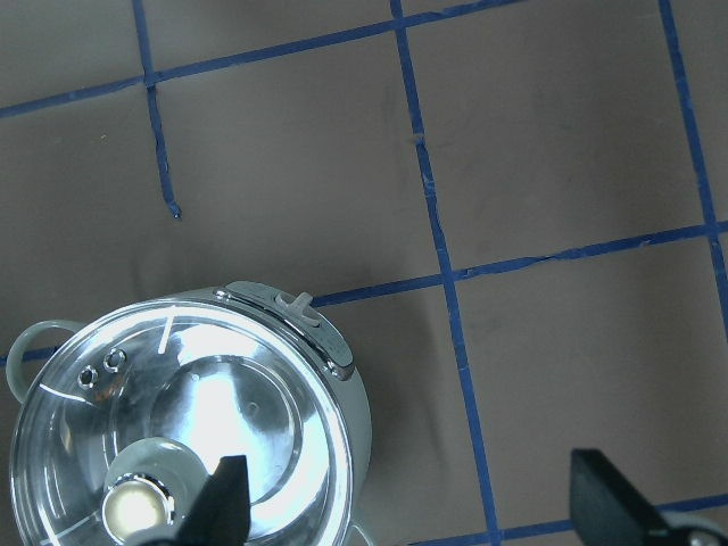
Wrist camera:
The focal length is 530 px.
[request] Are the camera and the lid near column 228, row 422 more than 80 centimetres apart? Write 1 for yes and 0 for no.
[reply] 0
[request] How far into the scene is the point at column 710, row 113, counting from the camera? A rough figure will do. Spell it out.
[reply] Forty-seven centimetres.
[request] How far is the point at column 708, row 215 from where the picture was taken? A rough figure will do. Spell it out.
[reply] Forty-six centimetres.
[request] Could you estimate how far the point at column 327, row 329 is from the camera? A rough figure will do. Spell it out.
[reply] Forty-one centimetres.
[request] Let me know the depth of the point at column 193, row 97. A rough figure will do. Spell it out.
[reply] Fifty centimetres.
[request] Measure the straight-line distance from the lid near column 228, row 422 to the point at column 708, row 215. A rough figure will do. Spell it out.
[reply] Forty-six centimetres.
